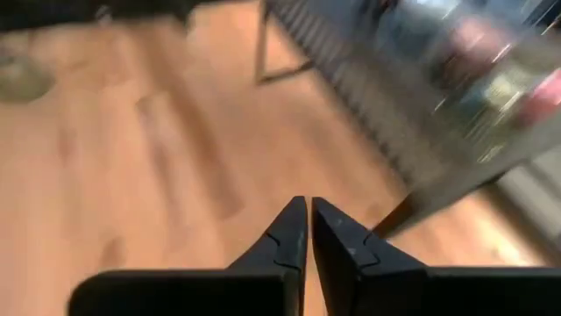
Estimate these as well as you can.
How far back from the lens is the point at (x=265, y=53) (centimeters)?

52.4 centimeters.

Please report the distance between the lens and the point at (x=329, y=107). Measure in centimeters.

46.6 centimeters.

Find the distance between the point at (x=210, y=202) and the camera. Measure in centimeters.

35.4 centimeters.

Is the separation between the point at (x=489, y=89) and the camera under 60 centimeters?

Yes.

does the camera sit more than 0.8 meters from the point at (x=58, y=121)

No.

